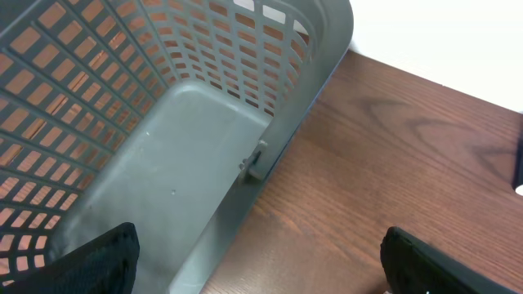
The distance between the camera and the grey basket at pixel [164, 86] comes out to 451 mm.
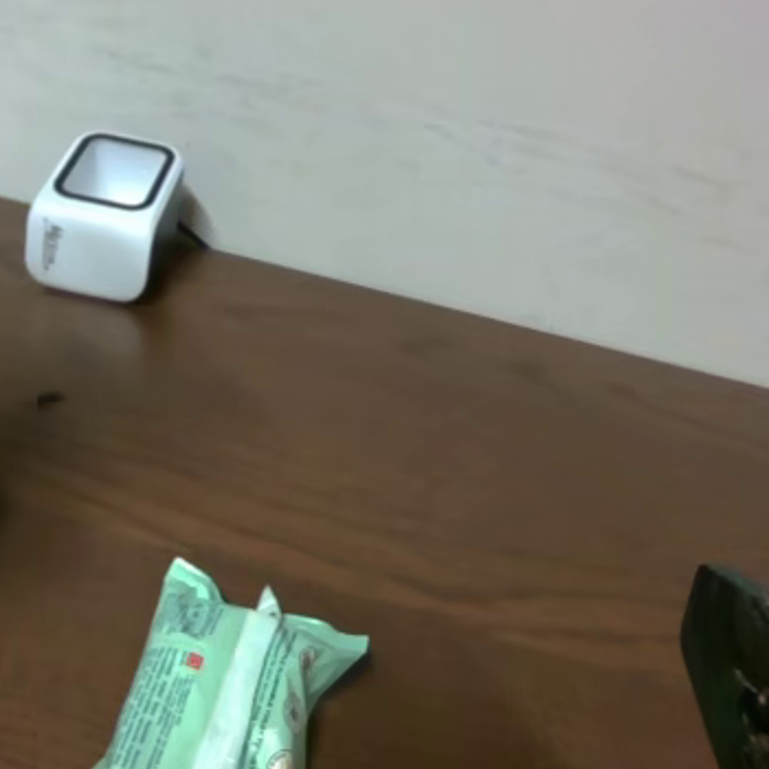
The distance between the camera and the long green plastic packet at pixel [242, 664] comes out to 236 mm.
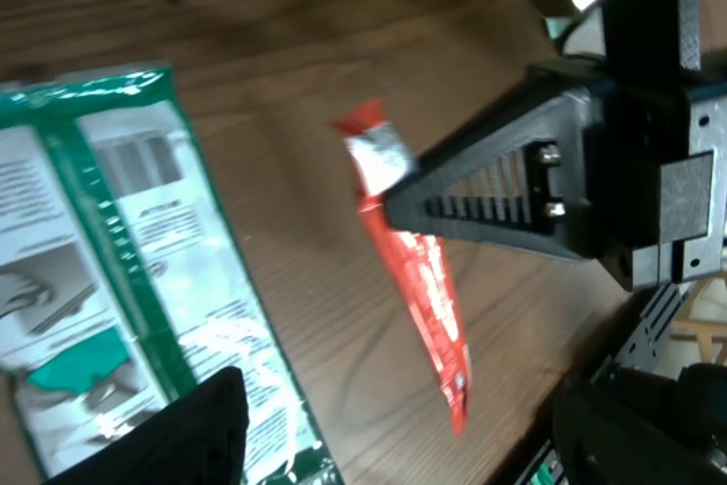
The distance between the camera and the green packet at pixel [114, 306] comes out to 232 mm.
